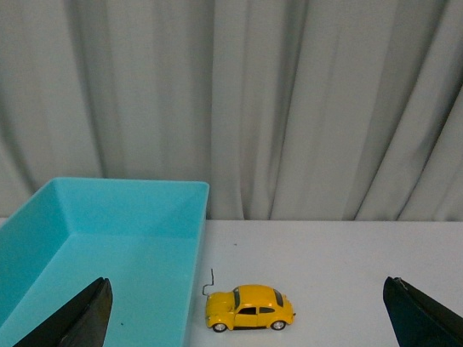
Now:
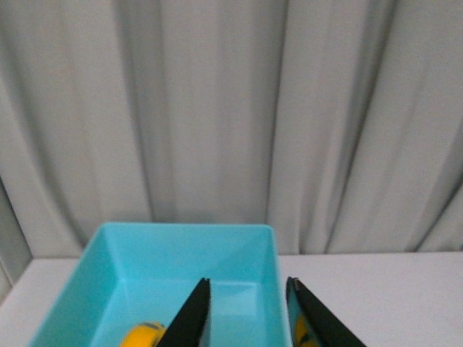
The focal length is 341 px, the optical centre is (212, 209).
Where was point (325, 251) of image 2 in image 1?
[268, 217]
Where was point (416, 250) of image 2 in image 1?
[354, 219]
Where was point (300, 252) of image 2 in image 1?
[245, 217]
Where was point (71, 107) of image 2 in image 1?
[27, 69]
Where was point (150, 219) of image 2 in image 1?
[99, 176]
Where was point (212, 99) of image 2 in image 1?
[152, 64]
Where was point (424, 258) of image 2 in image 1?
[358, 225]
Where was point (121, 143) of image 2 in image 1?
[71, 103]
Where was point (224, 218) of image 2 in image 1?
[170, 180]
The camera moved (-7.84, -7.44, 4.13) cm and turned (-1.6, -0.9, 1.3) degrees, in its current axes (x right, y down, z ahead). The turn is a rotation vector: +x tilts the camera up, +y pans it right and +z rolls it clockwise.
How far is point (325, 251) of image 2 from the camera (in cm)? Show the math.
In image 1: (268, 217)
Lens distortion: small
With the camera's turn undone = (268, 217) rotated by (1.6, 0.9, -1.3) degrees = (274, 206)
Shift in x = 274 - 325 = -51 px
Pixels from centre = 274 - 212 = 62 px
Depth = (focal length × move right - pixels from centre × move ahead) / shift = (341 × (-7.84) - 62 × 4.13) / (-51) = (-2673.44 - 256.06) / (-51) = -2929.5 / (-51) = 57.4 cm
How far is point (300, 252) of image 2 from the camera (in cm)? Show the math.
In image 1: (245, 217)
Lens distortion: small
With the camera's turn undone = (245, 217) rotated by (1.6, 0.9, -1.3) degrees = (250, 207)
Shift in x = 250 - 300 = -50 px
Pixels from centre = 250 - 212 = 38 px
Depth = (focal length × move right - pixels from centre × move ahead) / shift = (341 × (-7.84) - 38 × 4.13) / (-50) = (-2673.44 - 156.94) / (-50) = -2830.38 / (-50) = 56.6 cm
